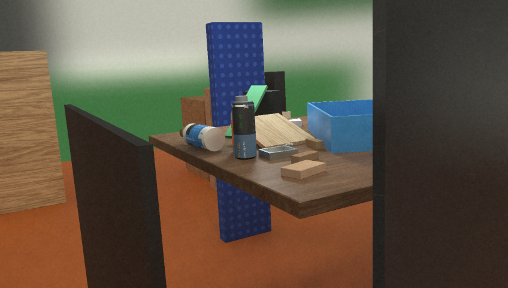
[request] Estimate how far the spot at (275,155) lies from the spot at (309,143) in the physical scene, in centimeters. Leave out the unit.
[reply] 16
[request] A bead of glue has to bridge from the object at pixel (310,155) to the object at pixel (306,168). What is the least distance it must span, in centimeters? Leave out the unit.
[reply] 3
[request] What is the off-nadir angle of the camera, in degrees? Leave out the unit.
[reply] 80
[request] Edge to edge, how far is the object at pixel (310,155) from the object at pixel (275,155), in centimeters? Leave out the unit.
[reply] 3
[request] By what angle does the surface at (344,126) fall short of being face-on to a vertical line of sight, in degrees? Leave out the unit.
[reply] 90
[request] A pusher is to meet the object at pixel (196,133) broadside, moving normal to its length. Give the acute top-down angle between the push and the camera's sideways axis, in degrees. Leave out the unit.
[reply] 34
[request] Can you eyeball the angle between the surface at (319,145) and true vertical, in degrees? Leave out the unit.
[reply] 0
